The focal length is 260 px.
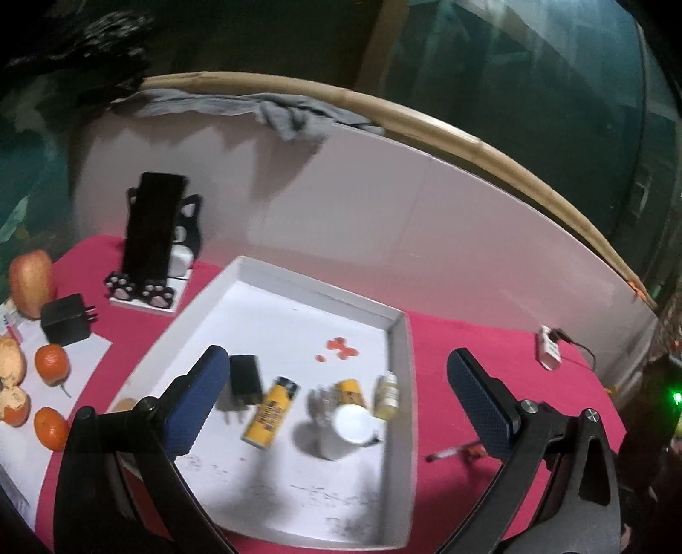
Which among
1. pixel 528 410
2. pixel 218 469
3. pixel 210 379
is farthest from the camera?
pixel 218 469

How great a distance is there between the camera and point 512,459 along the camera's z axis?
44mm

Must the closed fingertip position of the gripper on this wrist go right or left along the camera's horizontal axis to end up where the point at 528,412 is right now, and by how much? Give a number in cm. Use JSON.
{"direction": "right", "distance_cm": 6.1}

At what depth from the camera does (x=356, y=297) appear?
36.0 centimetres

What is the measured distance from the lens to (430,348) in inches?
14.55

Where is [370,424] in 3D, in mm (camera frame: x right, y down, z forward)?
(26, 114, 182)

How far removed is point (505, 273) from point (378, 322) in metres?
0.258

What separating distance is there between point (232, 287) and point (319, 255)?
0.134 metres

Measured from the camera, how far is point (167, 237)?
0.268 m

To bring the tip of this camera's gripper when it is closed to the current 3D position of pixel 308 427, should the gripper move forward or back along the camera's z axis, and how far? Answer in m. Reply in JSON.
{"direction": "forward", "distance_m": 0.090}

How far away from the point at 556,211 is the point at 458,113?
29.4 centimetres

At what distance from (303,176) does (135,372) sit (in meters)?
0.290

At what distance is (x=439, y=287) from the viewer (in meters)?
0.414

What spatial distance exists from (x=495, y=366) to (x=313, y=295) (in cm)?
32.3

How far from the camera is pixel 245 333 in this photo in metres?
0.293

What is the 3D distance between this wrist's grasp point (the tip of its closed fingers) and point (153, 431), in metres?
0.095

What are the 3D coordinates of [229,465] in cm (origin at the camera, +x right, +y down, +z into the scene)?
(-9.0, 15.6, 16.5)

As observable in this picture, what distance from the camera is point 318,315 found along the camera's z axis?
1.179 feet

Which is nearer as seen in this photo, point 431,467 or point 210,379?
point 210,379

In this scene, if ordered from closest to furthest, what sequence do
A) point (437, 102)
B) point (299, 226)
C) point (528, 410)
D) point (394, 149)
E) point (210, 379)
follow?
1. point (528, 410)
2. point (210, 379)
3. point (394, 149)
4. point (299, 226)
5. point (437, 102)

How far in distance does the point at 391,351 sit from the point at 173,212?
1.094 feet

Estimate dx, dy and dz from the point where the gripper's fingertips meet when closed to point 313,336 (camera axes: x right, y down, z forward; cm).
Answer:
(-3.0, 3.7, 19.5)

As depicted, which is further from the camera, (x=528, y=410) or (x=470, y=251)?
(x=470, y=251)

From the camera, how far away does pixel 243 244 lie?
14.28 inches

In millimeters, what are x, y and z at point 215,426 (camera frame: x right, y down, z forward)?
(-110, 133, 190)

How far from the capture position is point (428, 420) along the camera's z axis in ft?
0.848

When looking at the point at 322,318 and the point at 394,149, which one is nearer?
the point at 394,149
